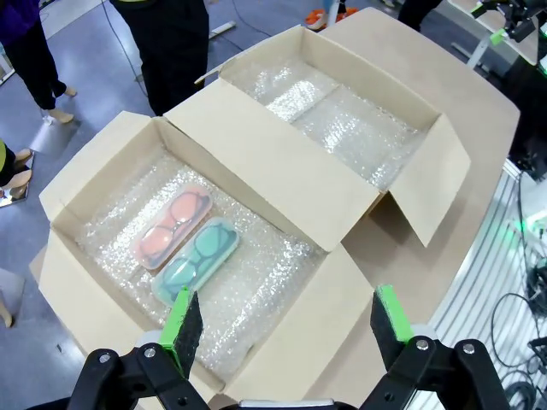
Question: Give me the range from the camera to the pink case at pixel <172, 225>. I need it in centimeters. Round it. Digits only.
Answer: 51

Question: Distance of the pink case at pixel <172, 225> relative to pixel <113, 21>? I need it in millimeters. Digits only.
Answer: 2740

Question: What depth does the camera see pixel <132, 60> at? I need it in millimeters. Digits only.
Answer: 1954

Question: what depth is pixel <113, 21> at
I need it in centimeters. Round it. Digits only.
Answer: 219

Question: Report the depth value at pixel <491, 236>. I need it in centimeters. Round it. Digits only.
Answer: 71

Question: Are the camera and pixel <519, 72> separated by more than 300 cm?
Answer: no

